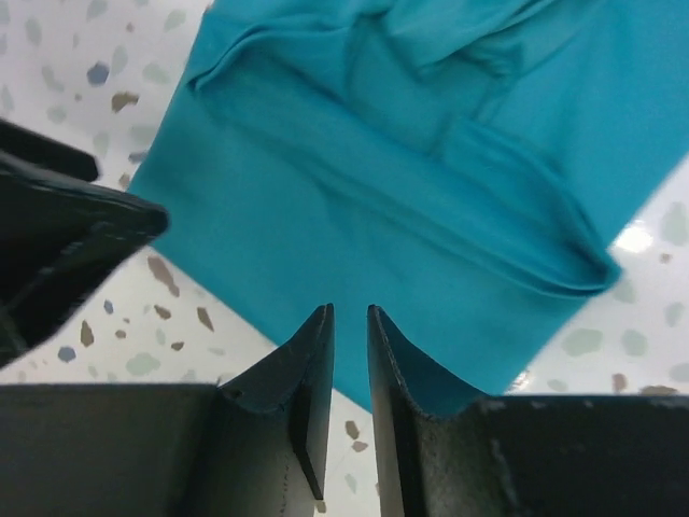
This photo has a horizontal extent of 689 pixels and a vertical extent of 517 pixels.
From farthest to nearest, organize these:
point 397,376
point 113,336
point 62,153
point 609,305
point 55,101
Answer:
point 113,336, point 55,101, point 609,305, point 62,153, point 397,376

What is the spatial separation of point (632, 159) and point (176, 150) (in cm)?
24.2

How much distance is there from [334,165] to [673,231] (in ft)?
0.58

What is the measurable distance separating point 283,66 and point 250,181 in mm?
65

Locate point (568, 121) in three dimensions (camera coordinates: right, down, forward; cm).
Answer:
(10.5, -7.0, 20.5)

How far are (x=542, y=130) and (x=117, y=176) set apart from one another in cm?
24.9

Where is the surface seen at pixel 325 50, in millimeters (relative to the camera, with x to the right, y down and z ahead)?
(-12, -97, 189)

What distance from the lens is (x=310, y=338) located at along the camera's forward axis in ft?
0.36

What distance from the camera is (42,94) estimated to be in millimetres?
262

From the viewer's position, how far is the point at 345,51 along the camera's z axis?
0.631ft

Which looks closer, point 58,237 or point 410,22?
point 58,237

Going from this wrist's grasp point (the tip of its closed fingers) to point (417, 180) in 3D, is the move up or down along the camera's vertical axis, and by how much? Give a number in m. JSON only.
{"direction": "up", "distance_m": 0.059}

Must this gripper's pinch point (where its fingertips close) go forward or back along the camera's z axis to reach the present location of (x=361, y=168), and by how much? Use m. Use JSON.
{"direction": "forward", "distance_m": 0.065}

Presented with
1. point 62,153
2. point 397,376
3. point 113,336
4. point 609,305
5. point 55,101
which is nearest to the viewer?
point 397,376

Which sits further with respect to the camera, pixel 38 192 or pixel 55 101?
pixel 55 101

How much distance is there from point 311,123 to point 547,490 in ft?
0.66

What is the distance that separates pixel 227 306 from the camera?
259 millimetres

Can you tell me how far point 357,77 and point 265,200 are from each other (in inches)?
3.26

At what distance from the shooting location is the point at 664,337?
0.23 meters

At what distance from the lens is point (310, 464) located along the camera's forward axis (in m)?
0.07

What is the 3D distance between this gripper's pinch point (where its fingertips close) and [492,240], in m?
0.09

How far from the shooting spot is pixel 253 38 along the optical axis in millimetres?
183

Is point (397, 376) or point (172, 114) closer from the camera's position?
point (397, 376)

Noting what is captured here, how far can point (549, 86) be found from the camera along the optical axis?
200mm

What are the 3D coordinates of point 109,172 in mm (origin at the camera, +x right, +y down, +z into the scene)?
(-155, -59, 266)

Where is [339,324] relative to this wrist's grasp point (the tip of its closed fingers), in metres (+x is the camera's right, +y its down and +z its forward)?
(-0.006, 0.016, 0.096)

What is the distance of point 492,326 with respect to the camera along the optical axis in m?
0.23
